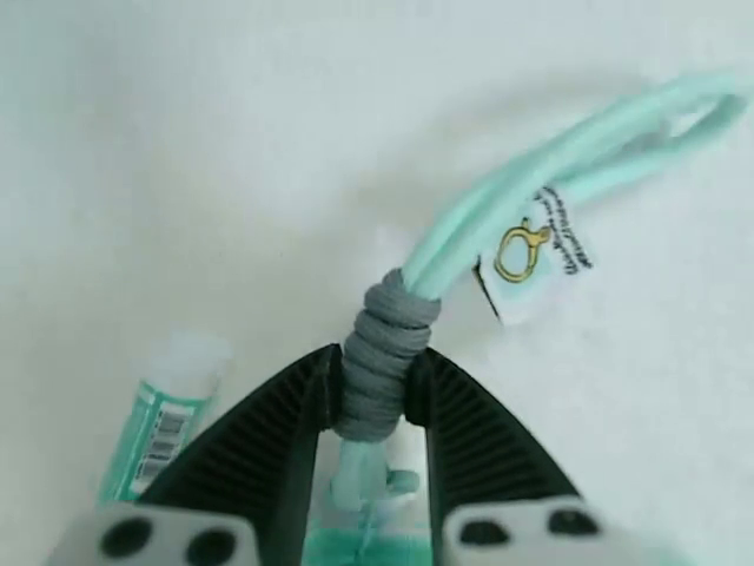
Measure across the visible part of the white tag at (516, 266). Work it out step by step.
Physical size ~ 2.9 cm
Edges: (486, 291), (572, 224)
Size in pixels = sqrt((572 - 486)**2 + (291 - 224)**2) = 109 px
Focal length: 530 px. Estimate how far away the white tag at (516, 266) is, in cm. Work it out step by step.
Depth = focal length * physical size / size in pixels = 530 * 2.9 / 109 = 14.1 cm
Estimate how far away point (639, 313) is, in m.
0.151
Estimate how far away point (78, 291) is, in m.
0.172
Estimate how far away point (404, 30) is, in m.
0.155
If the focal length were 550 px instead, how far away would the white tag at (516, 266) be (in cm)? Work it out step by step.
Depth = focal length * physical size / size in pixels = 550 * 2.9 / 109 = 14.6 cm
